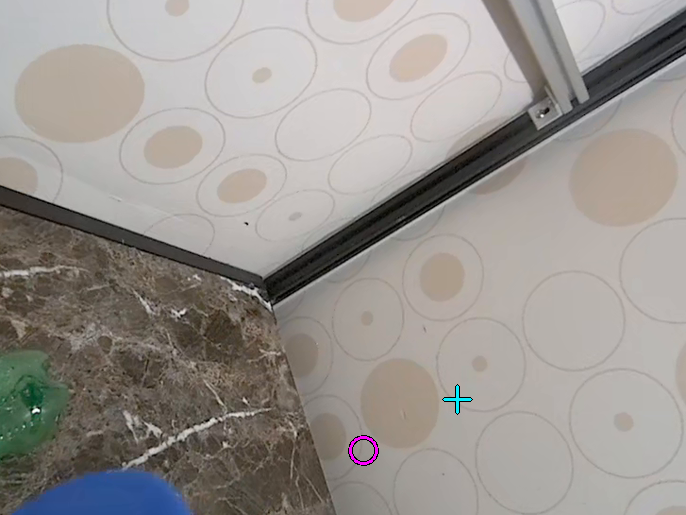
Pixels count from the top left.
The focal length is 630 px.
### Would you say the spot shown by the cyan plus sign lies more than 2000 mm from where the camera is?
No

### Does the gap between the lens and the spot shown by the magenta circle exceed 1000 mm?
No

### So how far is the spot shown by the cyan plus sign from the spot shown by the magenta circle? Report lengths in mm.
138 mm

